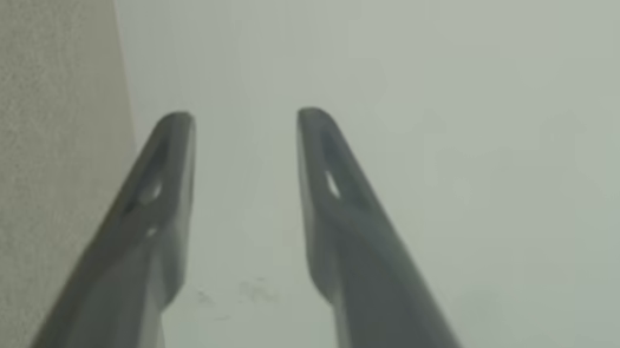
Between pixel (47, 275) and pixel (4, 271), the lens is nearest to pixel (4, 271).
The actual distance between pixel (245, 57) and pixel (4, 271) is close to 46.1 centimetres.
Taking depth into account, pixel (47, 275) and pixel (481, 12) are 53.1 centimetres apart.
Pixel (247, 182) sits 80.3 centimetres from the camera.
From where the picture was taken, pixel (481, 12) is about 64.4 centimetres away.
Measured point to point, pixel (247, 182) and pixel (552, 190) are 41.6 centimetres apart.
Between pixel (245, 57) and pixel (552, 190), the one more in the foreground is pixel (245, 57).
The distance from the camera to pixel (276, 28) is 64.9 centimetres.
